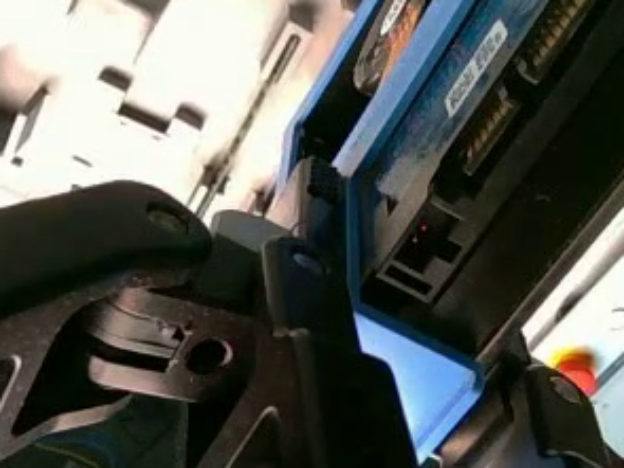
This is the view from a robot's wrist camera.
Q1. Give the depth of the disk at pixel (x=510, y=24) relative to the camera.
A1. The depth is 0.131 metres.

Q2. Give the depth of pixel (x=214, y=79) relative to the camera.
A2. The depth is 0.496 metres.

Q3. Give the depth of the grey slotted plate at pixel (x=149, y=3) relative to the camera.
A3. The depth is 0.351 metres.

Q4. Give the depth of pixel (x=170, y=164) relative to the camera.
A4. The depth is 0.513 metres.

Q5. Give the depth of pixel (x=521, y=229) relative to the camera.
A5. The depth is 0.130 metres.

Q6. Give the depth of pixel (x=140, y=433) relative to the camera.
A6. The depth is 1.676 metres.

